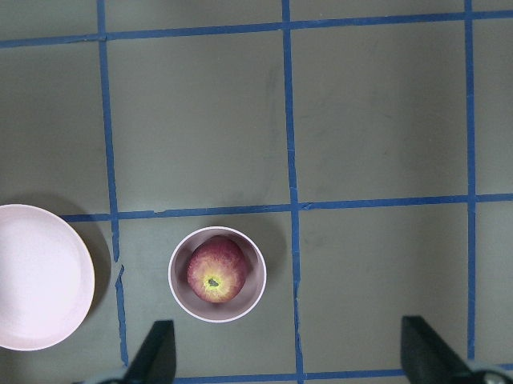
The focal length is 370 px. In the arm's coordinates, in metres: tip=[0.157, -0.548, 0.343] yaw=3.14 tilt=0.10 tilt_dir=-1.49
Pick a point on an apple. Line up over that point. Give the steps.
Apple: at (218, 267)
Going straight down, the gripper lands at: (271, 233)
Gap right in the image ≈ -0.064 m
Gap up in the image ≈ -0.030 m
Image right, in the arm's axes = (cos(yaw), sin(yaw)) = (cos(3.14), sin(3.14)) = (-1.000, 0.002)
Image up, in the arm's axes = (-sin(yaw), cos(yaw)) = (-0.002, -1.000)
Move = gap right · image right + gap up · image up = -0.064 · (-1.000, 0.002) + (-0.030) · (-0.002, -1.000) = (0.064, 0.030) m
New position = tip + move = (0.157, -0.548) + (0.064, 0.030) = (0.221, -0.518) m
Distance to move = √(0.064² + 0.030²) = 0.071 m
Lined up before moving (within 0.02 m)? 0.071 ≥ 0.02, so no
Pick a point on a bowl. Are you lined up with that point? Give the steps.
Bowl: at (212, 312)
Going straight down, the gripper lands at: (271, 233)
Gap right in the image ≈ -0.077 m
Gap up in the image ≈ -0.094 m
Image right, in the arm's axes = (cos(yaw), sin(yaw)) = (cos(3.14), sin(3.14)) = (-1.000, 0.002)
Image up, in the arm's axes = (-sin(yaw), cos(yaw)) = (-0.002, -1.000)
Move = gap right · image right + gap up · image up = -0.077 · (-1.000, 0.002) + (-0.094) · (-0.002, -1.000) = (0.077, 0.094) m
New position = tip + move = (0.157, -0.548) + (0.077, 0.094) = (0.234, -0.454) m
Distance to move = √(0.077² + 0.094²) = 0.122 m
Lined up (within 0.02 m)? 0.122 ≥ 0.02, so no
